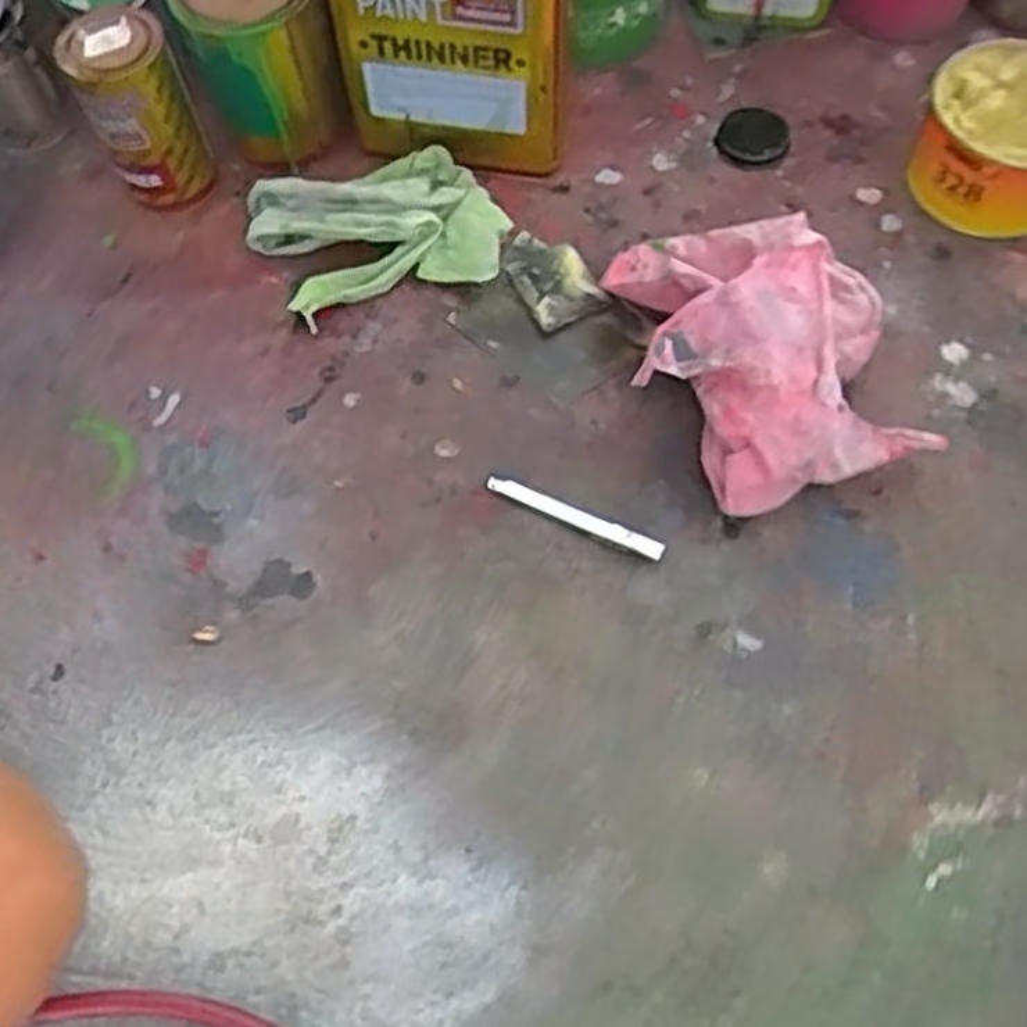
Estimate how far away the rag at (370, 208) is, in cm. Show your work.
Edges: (250, 250), (478, 182)
Actual span: about 17.4 cm
Span in the image = sqrt((478 - 250)^2 + (250 - 182)^2) = 238 px
Focal length: about 990 px
Depth = focal length * actual span / span in the image = 990 * 17.4 / 238 = 72.4 cm
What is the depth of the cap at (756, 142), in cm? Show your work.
Edges: (713, 141), (791, 141)
Actual span: about 6.2 cm
Span in the image = 791 - 713 = 78 px
Depth = focal length * actual span / span in the image = 990 * 6.2 / 78 = 78.7 cm
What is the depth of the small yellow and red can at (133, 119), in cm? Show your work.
Edges: (89, 11), (195, 201)
Actual span: about 16.2 cm
Span in the image = sqrt((195 - 89)^2 + (201 - 11)^2) = 218 px
Depth = focal length * actual span / span in the image = 990 * 16.2 / 218 = 73.6 cm
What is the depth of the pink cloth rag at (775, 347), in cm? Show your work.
Edges: (665, 237), (766, 514)
Actual span: about 19.5 cm
Span in the image = sqrt((766 - 665)^2 + (514 - 237)^2) = 295 px
Depth = focal length * actual span / span in the image = 990 * 19.5 / 295 = 65.4 cm
